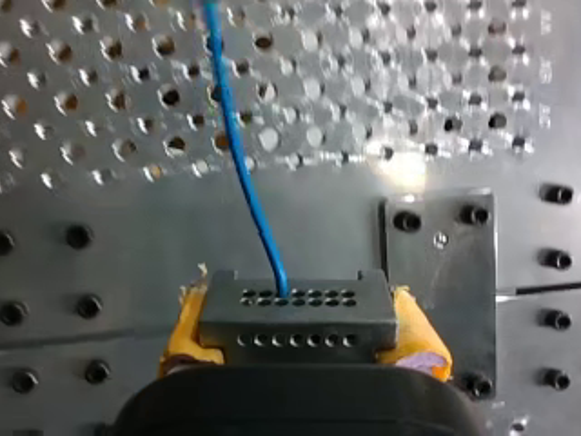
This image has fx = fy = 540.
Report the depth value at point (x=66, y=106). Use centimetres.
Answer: It's 22.1cm away.
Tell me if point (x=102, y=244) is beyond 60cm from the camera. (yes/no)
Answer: no
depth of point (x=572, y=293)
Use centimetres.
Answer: 25.8cm or so.
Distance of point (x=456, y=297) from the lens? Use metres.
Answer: Maybe 0.247m.
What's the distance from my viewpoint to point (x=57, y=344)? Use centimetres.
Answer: Point (x=57, y=344) sits about 23.3cm away.
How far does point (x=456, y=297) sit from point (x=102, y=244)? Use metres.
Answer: 0.157m or so.
